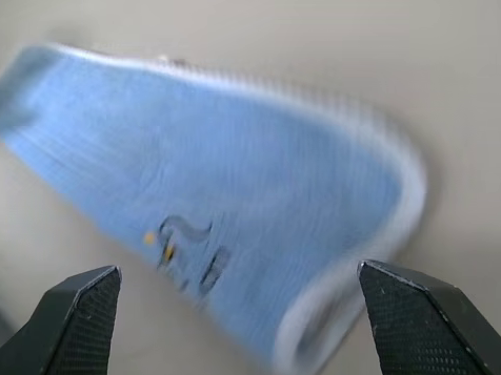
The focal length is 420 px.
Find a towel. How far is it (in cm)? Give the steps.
Location: (218, 190)
Edges: (133, 252), (276, 84)
Apparent span = √((276 − 133)² + (252 − 84)²) = 221 px
Physical span ≈ 11.7 cm
Depth = focal length × physical span / apparent span = 420 × 11.7 / 221 = 22.2 cm
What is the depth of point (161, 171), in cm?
23.8
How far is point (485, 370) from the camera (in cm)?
6.0
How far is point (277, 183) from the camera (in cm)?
18.6
